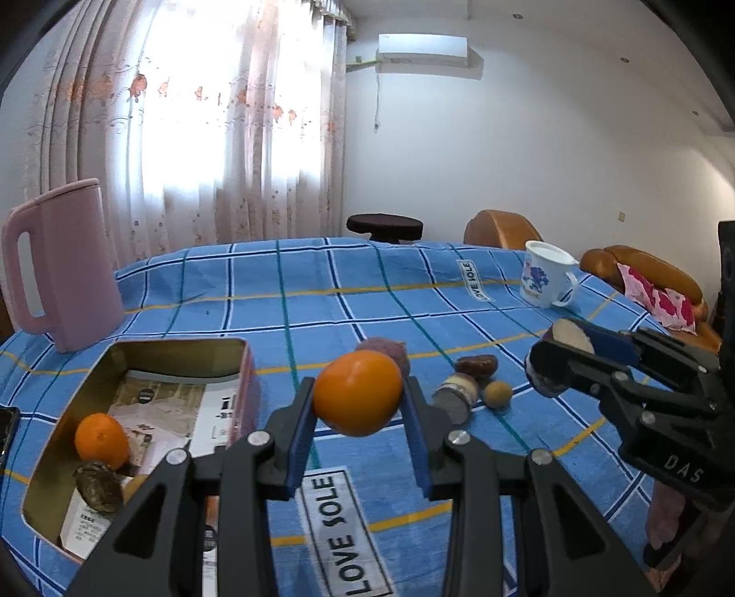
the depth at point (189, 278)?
36.7 centimeters.
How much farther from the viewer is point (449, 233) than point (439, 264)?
195.4 centimeters.
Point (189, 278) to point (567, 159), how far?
289.3 centimeters.
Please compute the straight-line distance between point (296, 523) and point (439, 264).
41.6 centimeters.
